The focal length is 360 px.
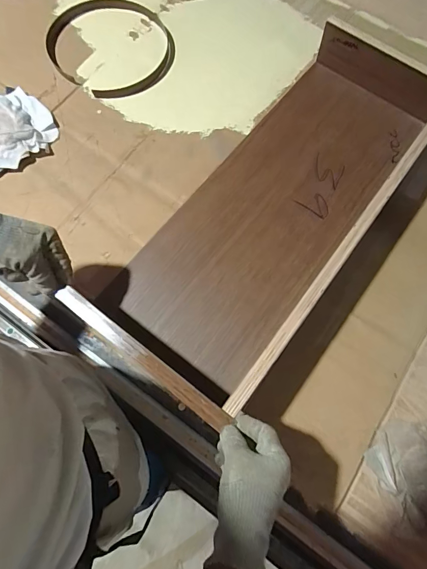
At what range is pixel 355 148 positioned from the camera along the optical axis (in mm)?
651

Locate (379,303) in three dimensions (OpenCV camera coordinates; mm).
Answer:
(289, 32, 597)

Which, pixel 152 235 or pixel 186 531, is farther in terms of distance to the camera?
pixel 186 531

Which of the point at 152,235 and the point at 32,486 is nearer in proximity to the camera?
the point at 32,486

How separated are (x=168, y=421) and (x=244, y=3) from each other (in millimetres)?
906

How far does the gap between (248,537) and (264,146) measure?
0.60 meters

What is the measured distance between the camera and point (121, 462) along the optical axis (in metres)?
0.42

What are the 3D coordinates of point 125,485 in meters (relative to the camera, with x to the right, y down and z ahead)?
(-0.095, 0.223, 0.425)

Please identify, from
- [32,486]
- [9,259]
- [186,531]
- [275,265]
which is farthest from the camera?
[186,531]

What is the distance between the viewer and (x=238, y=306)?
0.60 m

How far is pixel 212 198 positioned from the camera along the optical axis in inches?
25.37

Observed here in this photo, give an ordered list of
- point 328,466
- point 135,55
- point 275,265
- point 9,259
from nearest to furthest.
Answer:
point 9,259 → point 328,466 → point 275,265 → point 135,55

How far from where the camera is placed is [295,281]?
0.60 m

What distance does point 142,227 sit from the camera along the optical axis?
66.3cm

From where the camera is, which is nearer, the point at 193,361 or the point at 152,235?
the point at 193,361

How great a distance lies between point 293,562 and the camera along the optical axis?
1.994ft

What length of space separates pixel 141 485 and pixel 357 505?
0.31 m

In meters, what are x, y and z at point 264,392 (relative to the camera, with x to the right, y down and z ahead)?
(0.083, 0.167, 0.568)

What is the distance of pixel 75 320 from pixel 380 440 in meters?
0.54

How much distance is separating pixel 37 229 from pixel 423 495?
0.65 meters

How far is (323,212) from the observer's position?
63.1 centimetres

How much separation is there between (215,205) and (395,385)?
428mm

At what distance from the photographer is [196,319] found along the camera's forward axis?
0.59 metres
